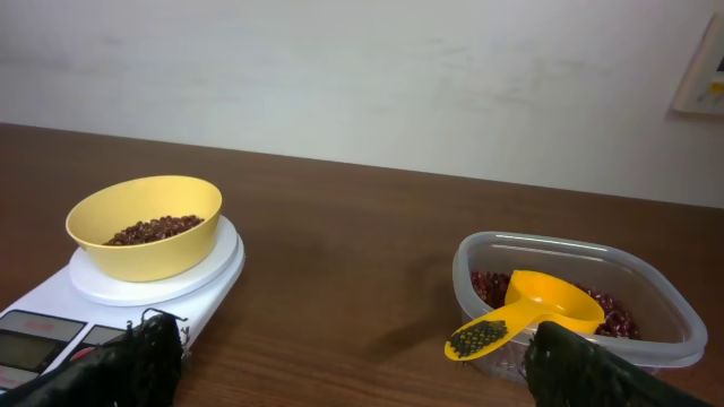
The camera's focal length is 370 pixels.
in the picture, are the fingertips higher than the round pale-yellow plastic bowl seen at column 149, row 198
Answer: no
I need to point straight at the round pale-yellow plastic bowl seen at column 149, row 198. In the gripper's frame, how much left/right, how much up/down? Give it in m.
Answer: left 0.211 metres; down 0.076 metres
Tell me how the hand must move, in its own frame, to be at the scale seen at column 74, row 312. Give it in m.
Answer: left 0.228 metres; down 0.129 metres; forward 0.154 metres
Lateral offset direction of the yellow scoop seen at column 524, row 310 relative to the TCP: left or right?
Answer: right
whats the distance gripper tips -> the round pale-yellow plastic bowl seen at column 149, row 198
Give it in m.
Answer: about 0.343 metres
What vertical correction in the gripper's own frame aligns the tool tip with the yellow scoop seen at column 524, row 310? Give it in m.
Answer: down 0.094 metres
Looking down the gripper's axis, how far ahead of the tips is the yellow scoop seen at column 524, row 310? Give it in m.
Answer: about 0.119 metres
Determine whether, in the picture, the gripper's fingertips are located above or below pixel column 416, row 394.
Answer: above
